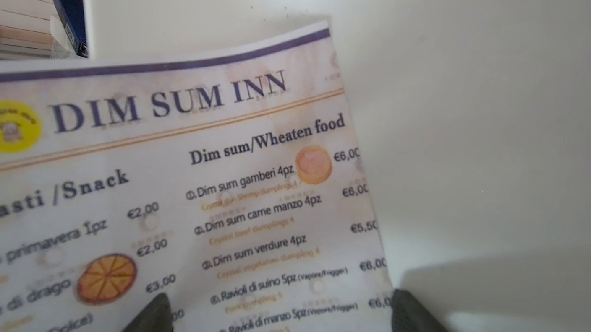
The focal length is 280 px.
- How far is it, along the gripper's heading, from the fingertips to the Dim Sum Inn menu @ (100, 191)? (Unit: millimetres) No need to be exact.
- 13 mm
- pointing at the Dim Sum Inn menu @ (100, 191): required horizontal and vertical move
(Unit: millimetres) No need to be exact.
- Left by 60 mm; up by 36 mm
